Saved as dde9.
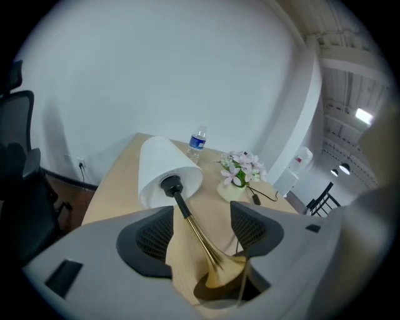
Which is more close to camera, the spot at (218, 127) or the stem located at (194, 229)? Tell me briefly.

Pretty sure it's the stem located at (194, 229).

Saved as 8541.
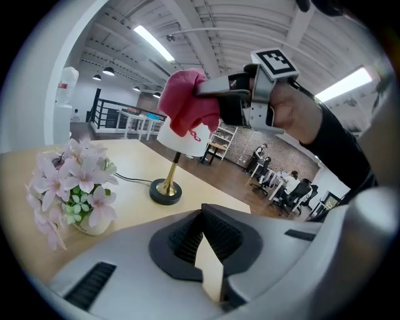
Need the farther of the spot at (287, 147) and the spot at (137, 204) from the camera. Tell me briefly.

That would be the spot at (287, 147).

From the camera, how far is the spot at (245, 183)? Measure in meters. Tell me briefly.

Roughly 3.077 m.

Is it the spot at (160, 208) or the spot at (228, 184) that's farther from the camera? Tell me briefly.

Looks like the spot at (228, 184).

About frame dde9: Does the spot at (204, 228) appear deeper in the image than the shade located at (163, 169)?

yes

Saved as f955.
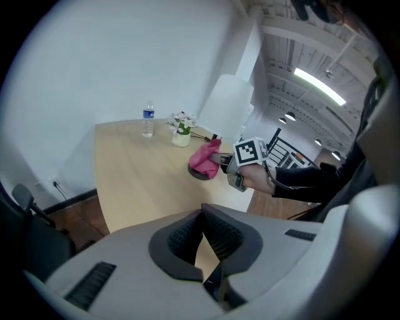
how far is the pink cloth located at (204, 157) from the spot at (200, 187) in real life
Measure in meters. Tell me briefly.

0.117 m

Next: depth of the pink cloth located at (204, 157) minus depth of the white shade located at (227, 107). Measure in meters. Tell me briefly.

The gap is 0.107 m.

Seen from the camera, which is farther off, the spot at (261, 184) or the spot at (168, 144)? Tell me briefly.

I think the spot at (168, 144).

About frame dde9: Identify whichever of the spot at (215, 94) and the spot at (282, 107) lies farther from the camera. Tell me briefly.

The spot at (282, 107) is deeper.

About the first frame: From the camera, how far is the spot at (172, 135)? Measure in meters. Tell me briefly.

That's 0.686 m.

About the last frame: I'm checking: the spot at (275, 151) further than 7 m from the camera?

no

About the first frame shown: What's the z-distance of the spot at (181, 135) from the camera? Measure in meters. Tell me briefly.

It's about 0.710 m away.

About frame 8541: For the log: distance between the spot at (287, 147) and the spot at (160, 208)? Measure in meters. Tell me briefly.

Just about 5.695 m.

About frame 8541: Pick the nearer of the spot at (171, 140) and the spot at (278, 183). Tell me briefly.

The spot at (171, 140) is in front.

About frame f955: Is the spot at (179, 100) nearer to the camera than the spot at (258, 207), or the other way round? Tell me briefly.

The nearer one is the spot at (179, 100).

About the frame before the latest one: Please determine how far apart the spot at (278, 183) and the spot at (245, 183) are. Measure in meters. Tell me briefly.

roughly 1.612 m

